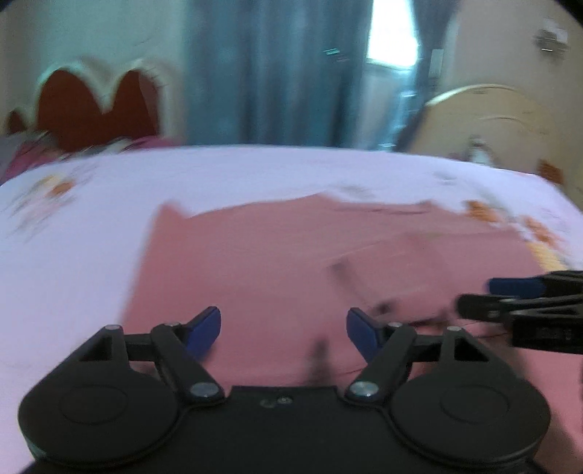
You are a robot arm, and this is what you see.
### How far off is the cream board at (484, 117) from whoever took this picture?
Roughly 114 centimeters from the viewpoint.

### How far does the camera sit from the spot at pixel (485, 352)?
The depth is 7 centimeters.

### How far into the scene is the spot at pixel (296, 39), counting from the camera?
Its depth is about 96 centimeters.

### Who is nearer to the camera, the spot at pixel (387, 306) or the spot at pixel (357, 268)?
That would be the spot at pixel (387, 306).

### I'd like the distance from the camera to the spot at pixel (92, 205).
The camera is 32 centimeters from the spot at pixel (92, 205).

### What depth would a depth sensor at the camera report for the spot at pixel (116, 128)?
Depth: 117 centimeters.

### From the camera, how far is the spot at pixel (237, 110)?
The camera is 116 centimeters from the spot at pixel (237, 110).

### Distance from the spot at pixel (116, 128) to the cream board at (484, 117)?
Straight line: 210 centimeters.

